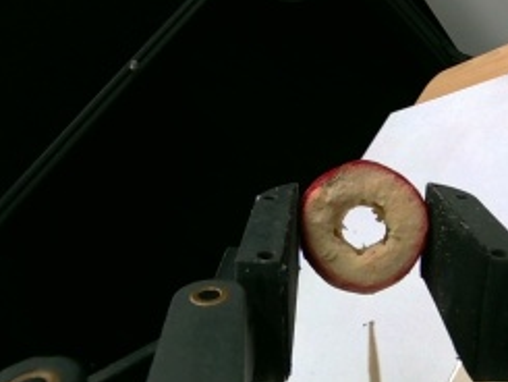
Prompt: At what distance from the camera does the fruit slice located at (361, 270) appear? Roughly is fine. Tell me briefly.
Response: It's about 8 centimeters away.

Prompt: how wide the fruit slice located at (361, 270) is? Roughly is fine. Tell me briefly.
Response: Looks like 2 centimeters.

